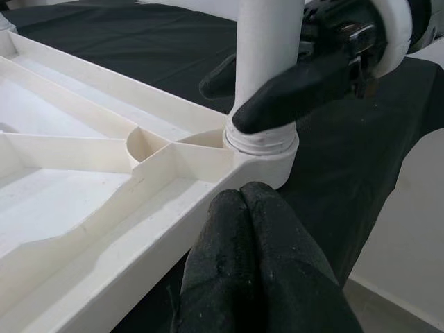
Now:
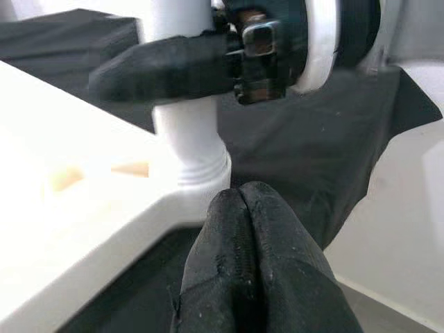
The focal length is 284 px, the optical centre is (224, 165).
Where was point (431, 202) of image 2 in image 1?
out of view
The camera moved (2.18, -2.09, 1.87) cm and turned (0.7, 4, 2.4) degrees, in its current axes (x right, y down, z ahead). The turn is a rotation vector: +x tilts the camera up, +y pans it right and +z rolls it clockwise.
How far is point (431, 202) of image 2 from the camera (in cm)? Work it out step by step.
Match in image 1: out of view, so can't triangulate
Depth by eye ≈ 51.8 cm
